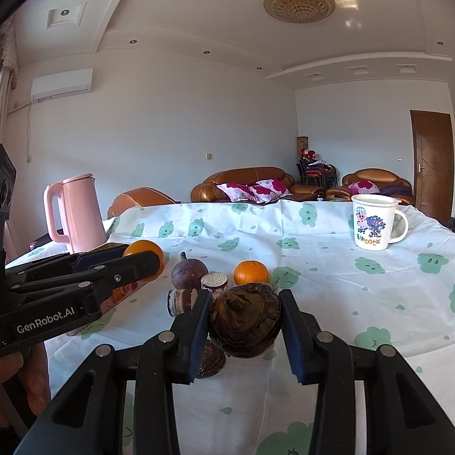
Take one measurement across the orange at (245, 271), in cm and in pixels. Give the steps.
Real size ≈ 4.5 cm
Edge pixels: (233, 273), (267, 270)
Apparent size = √((267 − 233)² + (273 − 270)²) = 34 px
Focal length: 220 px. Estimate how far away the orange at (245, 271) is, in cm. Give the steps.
Depth = focal length × real size ÷ apparent size = 220 × 4.5 ÷ 34 = 29.1 cm
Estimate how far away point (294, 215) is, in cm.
50.7
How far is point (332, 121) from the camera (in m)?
3.84
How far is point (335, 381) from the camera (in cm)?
5.0
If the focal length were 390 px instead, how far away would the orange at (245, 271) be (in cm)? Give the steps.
Depth = focal length × real size ÷ apparent size = 390 × 4.5 ÷ 34 = 51.6 cm
